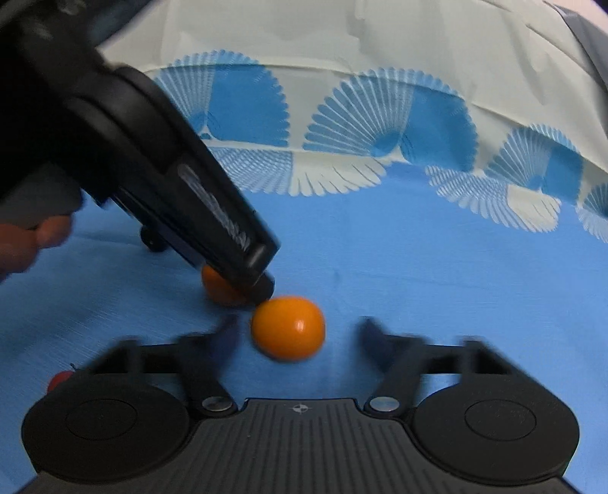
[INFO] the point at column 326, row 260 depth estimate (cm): 20.6
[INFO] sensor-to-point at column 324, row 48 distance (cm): 33.0
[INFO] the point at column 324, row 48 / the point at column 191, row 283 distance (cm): 36.4
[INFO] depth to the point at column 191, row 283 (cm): 18.2
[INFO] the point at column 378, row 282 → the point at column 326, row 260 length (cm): 4.1
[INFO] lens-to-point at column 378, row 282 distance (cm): 18.8
